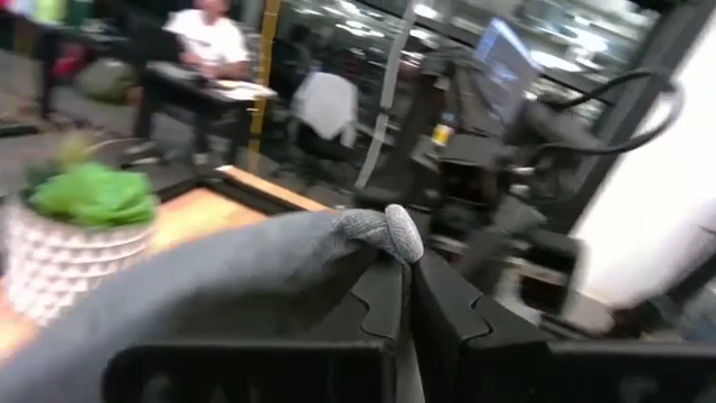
the camera and the point at [463, 209] less than 7 in apart? True or false? False.
the camera and the point at [420, 324] less than 1.1 in apart? True or false? False.
the camera and the point at [149, 53] less than 190 in apart? True or false? True.
